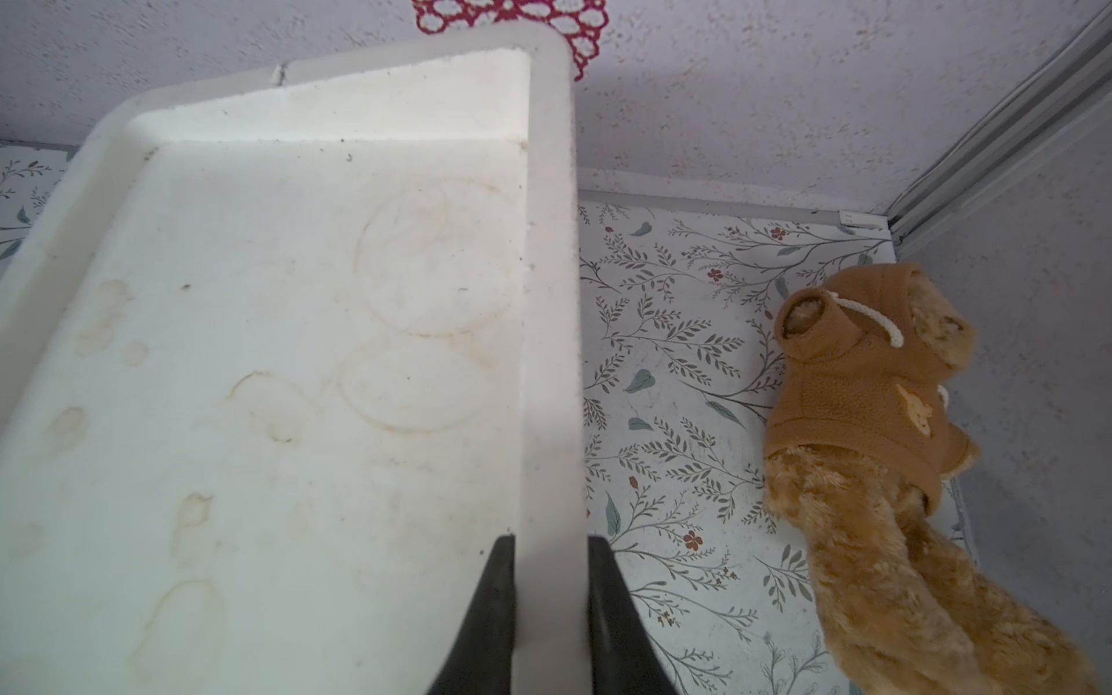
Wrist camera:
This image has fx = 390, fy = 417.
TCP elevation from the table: 25.8 centimetres
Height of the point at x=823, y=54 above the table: 14.4 centimetres
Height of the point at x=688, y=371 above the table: 0.0 centimetres
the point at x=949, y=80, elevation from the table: 13.1 centimetres
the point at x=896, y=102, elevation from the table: 11.0 centimetres
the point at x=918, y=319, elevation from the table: 10.1 centimetres
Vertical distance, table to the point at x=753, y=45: 14.7 centimetres
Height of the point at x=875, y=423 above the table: 9.5 centimetres
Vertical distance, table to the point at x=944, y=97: 11.6 centimetres
